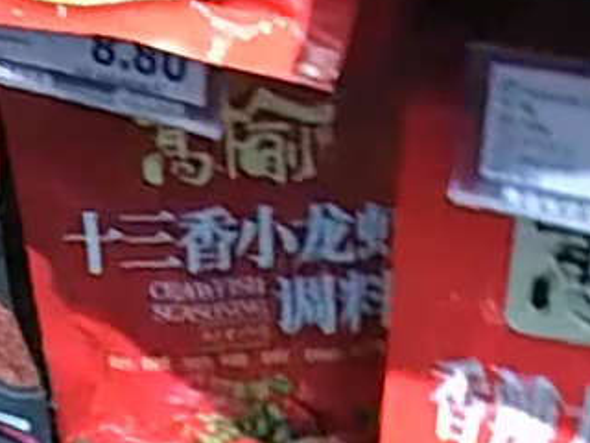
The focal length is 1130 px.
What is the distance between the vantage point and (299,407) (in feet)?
1.654

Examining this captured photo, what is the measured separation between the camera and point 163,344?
0.490 meters

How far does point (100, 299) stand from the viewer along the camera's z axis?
485 millimetres

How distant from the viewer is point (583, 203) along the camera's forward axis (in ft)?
1.000

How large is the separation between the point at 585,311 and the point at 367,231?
0.369ft

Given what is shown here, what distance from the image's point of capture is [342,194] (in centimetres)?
46.1

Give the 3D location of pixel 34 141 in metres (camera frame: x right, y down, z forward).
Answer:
(-0.109, -0.033, 0.466)

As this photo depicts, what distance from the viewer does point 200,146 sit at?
454 mm

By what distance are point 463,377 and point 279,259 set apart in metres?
0.108

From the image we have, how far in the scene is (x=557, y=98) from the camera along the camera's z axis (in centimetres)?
29.7

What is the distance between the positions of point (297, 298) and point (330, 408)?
0.185 feet

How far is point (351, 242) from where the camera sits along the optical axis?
47.7 cm

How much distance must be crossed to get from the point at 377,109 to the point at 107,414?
0.624 ft

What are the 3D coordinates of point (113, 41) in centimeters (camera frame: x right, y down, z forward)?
(-5.6, -5.5, 34.5)

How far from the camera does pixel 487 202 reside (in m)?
0.315

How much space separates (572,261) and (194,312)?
17.3cm

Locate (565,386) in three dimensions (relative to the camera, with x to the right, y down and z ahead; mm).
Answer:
(89, 54, 388)
